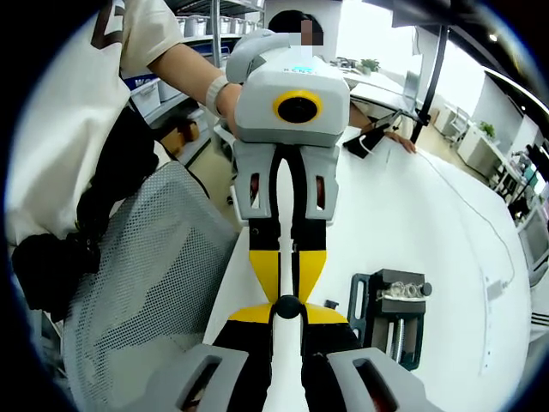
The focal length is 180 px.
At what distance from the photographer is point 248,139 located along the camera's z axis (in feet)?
0.409

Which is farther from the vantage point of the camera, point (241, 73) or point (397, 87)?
point (397, 87)

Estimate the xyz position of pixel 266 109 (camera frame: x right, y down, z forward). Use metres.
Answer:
(-0.010, -0.064, 0.093)

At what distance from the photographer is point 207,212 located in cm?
24.4

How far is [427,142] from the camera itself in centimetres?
222.3

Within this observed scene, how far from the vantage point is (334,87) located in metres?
0.078

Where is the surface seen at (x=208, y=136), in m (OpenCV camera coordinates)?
(-0.776, -0.835, 1.638)

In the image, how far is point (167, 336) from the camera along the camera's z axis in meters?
0.175

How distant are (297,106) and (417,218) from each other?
365 millimetres

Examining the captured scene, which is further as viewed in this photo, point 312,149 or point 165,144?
point 165,144

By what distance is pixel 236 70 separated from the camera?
8.7 centimetres

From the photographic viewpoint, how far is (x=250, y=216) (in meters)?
0.128

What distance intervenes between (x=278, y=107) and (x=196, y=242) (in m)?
0.223

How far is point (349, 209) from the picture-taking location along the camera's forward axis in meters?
0.324

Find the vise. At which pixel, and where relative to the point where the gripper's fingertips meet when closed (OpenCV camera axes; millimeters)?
(367, 311), offset (112, 68, 83)

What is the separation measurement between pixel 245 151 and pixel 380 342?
264 millimetres

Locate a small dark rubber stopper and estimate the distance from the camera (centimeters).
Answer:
(288, 307), 11.4 centimeters

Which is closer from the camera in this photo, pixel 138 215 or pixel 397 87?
pixel 138 215

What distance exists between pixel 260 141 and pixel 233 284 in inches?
7.70
